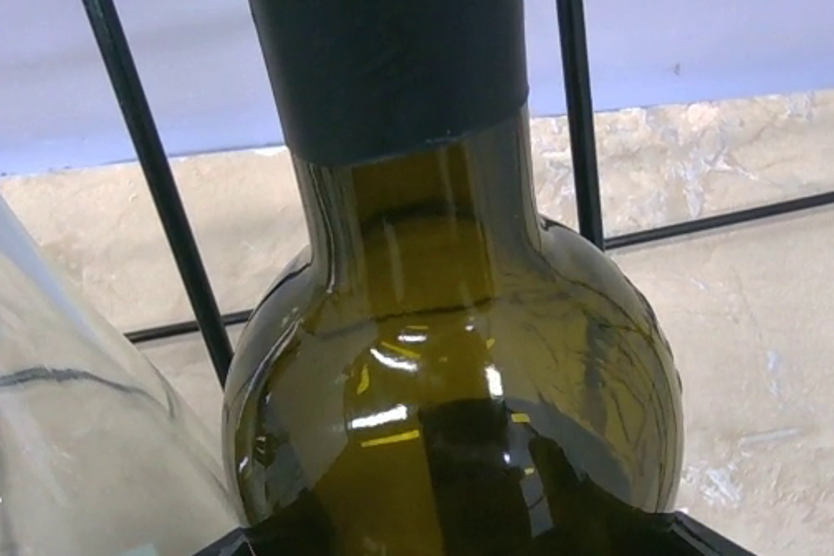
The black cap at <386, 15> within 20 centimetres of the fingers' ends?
yes
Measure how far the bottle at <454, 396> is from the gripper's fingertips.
about 0.063 metres
